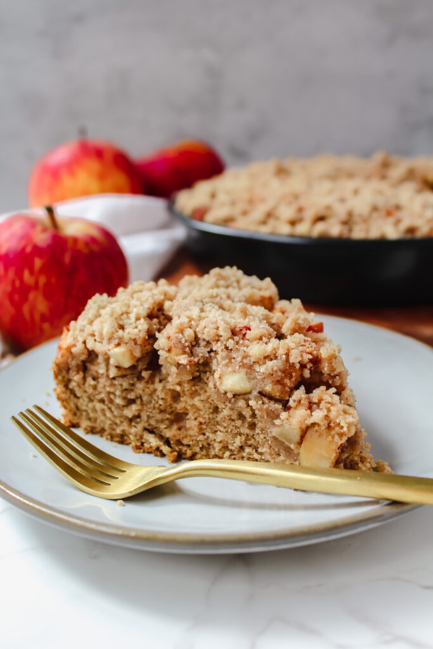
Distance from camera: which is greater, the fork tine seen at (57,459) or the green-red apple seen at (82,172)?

The green-red apple.

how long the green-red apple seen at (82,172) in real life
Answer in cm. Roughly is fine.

~7 cm.

